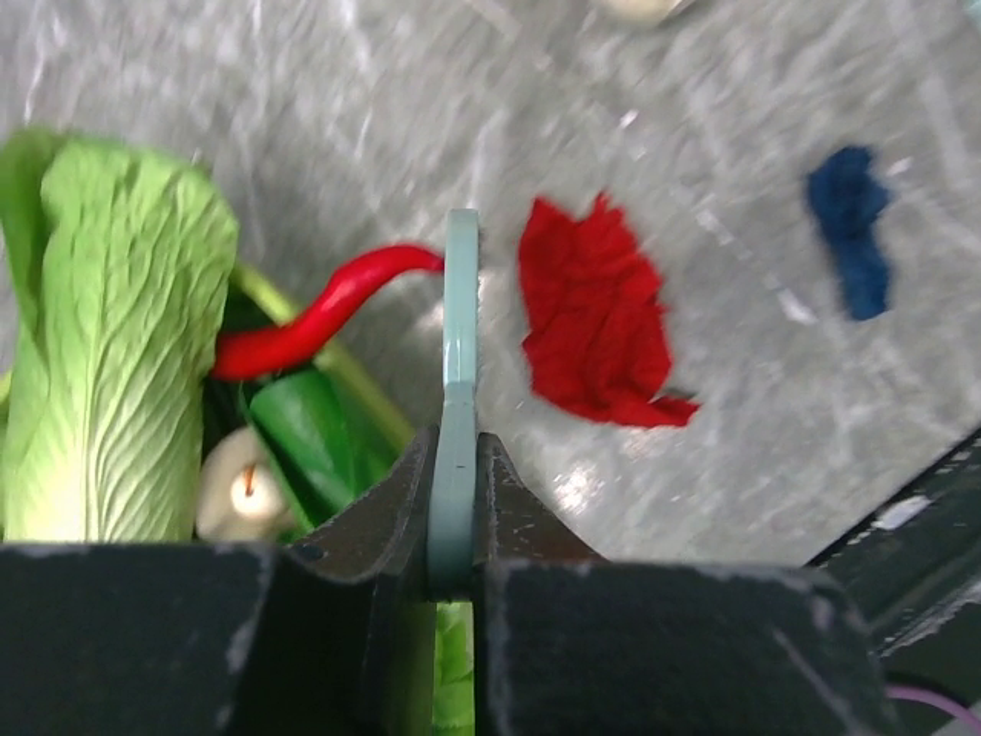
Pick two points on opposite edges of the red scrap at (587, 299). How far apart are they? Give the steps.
Physical span: about 12.4 cm
Endpoints: (562, 210), (622, 424)
Span in the image = sqrt((622 - 562)^2 + (424 - 210)^2) = 222 px
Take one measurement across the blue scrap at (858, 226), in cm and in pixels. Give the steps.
Physical span: about 8.5 cm
Endpoints: (833, 154), (888, 308)
Span in the image = sqrt((888 - 833)^2 + (308 - 154)^2) = 164 px
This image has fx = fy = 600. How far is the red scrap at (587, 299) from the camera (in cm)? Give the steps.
Depth = focal length * physical span / span in the image = 600 * 12.4 / 222 = 33.5 cm
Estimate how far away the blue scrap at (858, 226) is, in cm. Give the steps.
Depth = focal length * physical span / span in the image = 600 * 8.5 / 164 = 31.1 cm
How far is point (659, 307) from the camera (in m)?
0.33
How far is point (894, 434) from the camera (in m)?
0.33
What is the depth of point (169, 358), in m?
0.25
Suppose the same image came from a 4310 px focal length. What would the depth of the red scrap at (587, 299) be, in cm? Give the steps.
Depth = focal length * physical span / span in the image = 4310 * 12.4 / 222 = 240.7 cm
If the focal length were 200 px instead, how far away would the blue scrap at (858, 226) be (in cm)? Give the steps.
Depth = focal length * physical span / span in the image = 200 * 8.5 / 164 = 10.4 cm
